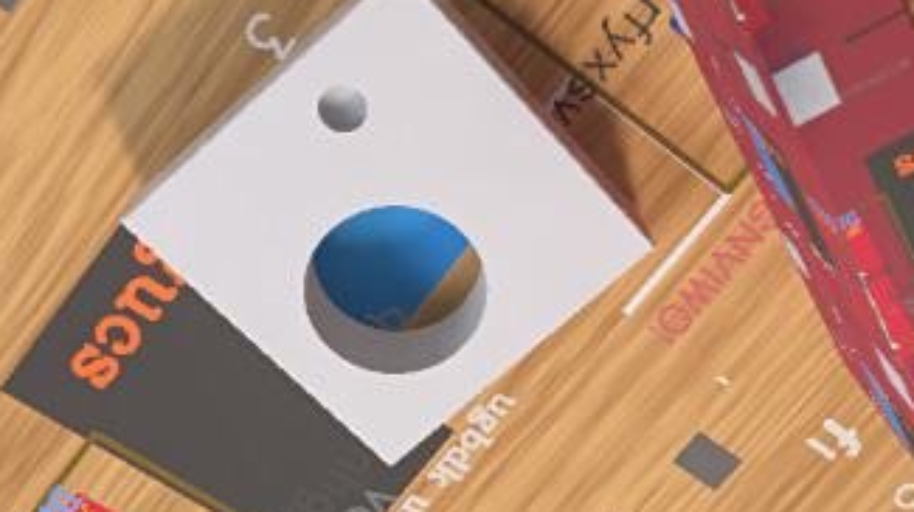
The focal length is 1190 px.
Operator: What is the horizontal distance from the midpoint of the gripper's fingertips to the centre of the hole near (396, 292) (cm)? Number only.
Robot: 0.9
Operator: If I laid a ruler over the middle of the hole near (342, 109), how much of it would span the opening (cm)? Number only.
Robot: 0.8
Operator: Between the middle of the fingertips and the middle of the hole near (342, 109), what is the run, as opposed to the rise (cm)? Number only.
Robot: 4.1
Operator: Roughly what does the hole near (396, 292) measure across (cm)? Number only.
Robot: 3.3
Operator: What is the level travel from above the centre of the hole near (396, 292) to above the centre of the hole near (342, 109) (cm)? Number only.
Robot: 3.4
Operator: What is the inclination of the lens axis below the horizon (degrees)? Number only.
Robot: 69
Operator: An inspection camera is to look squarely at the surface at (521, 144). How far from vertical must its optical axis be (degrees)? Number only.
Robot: 0
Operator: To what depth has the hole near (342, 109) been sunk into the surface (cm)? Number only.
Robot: 0.4
